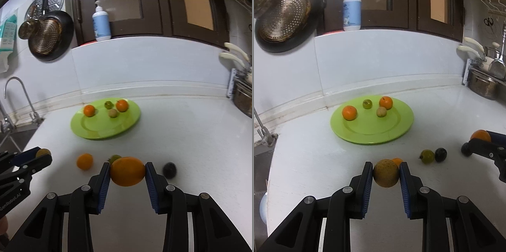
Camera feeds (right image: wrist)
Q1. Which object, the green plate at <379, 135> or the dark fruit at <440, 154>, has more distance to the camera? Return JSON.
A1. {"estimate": "green plate"}

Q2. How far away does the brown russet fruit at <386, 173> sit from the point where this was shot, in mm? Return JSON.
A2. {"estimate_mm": 109}

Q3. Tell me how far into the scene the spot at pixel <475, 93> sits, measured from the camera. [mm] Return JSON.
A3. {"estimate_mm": 534}

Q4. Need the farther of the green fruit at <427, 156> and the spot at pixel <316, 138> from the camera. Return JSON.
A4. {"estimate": "spot at pixel <316, 138>"}

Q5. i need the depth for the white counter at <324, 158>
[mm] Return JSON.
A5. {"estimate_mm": 250}

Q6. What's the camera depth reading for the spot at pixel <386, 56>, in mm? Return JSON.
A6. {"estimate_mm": 413}

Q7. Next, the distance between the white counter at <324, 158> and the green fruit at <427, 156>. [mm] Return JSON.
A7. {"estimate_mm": 207}

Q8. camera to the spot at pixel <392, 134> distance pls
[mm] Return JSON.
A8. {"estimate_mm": 281}

